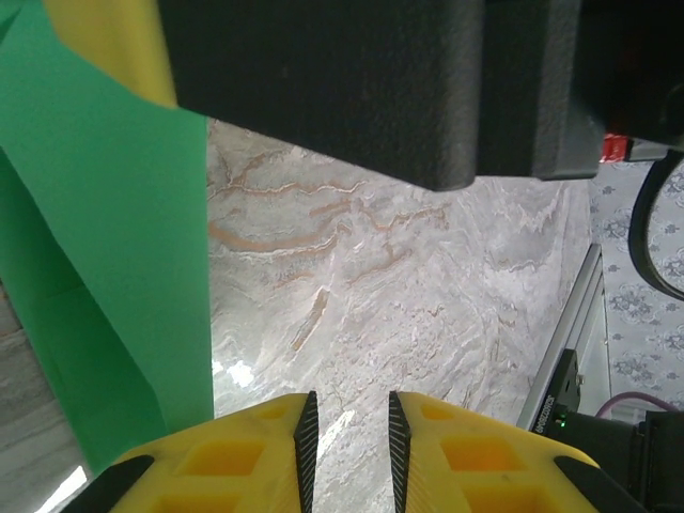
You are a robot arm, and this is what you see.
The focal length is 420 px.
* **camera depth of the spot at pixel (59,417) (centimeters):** 8.7
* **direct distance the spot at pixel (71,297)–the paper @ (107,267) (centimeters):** 0.9
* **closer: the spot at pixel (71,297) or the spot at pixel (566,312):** spot at pixel (71,297)
